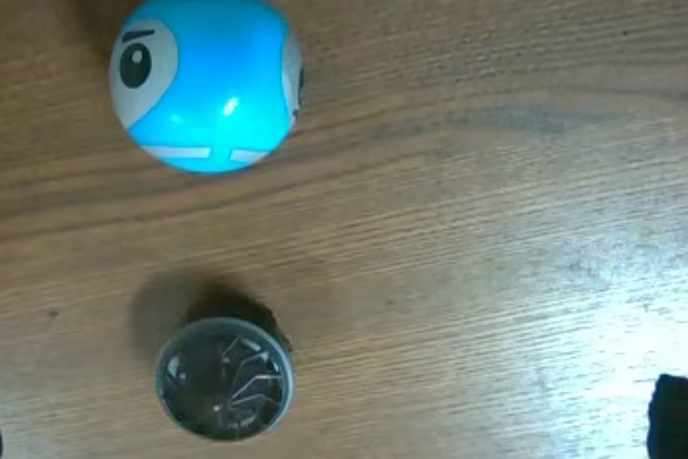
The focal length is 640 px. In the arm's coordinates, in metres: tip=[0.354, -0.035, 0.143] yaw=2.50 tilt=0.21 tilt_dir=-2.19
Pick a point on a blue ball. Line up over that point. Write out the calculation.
Blue ball: at (204, 58)
Where the gripper would land: (309, 185)
Gap right in the image ~ -0.029 m
Gap up in the image ~ 0.049 m
Image right, in the arm's axes = (cos(yaw), sin(yaw)) = (cos(2.50), sin(2.50)) = (-0.801, 0.598)
Image up, in the arm's axes = (-sin(yaw), cos(yaw)) = (-0.598, -0.801)
Move = gap right * image right + gap up * image up = -0.029 * (-0.801, 0.598) + 0.049 * (-0.598, -0.801) = (-0.006, -0.057) m
New position = tip + move = (0.354, -0.035) + (-0.006, -0.057) = (0.348, -0.092) m
Length of the move = sqrt((-0.006)**2 + (-0.057)**2) = 0.057 m
Lined up already (within 0.02 m)? 0.057 >= 0.02, so no
